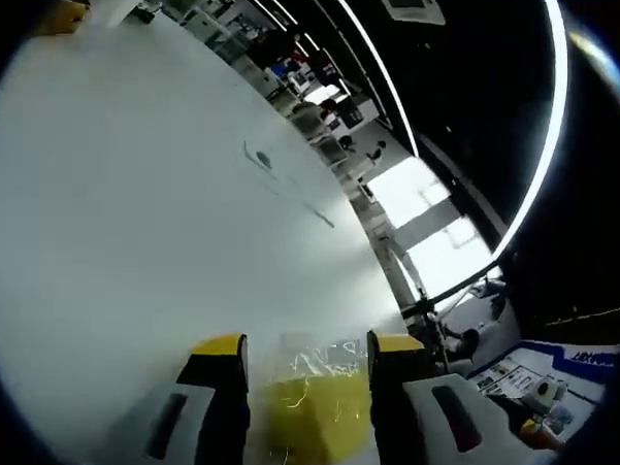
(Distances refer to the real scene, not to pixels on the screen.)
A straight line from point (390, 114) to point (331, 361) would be 674 cm long.
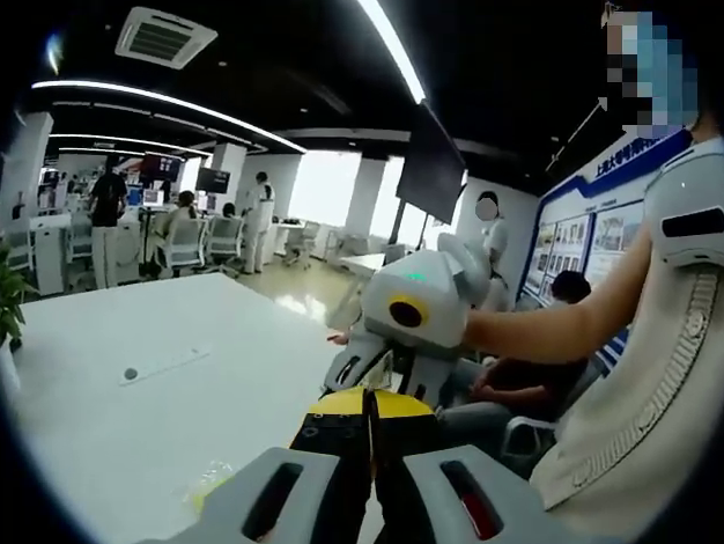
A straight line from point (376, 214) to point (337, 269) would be 147 cm long.
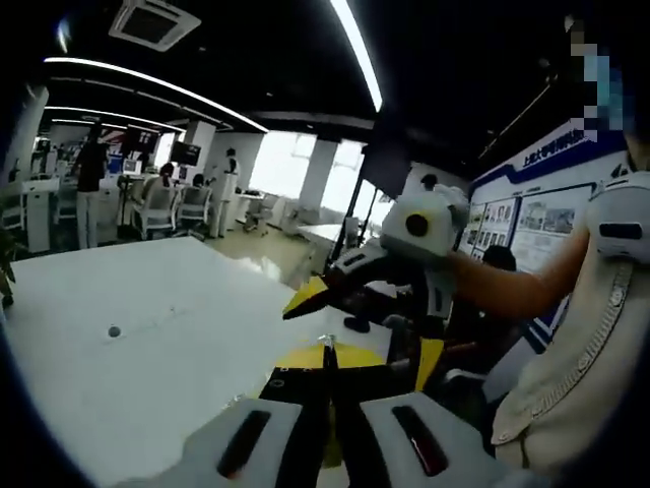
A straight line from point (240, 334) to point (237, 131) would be 675 cm long.
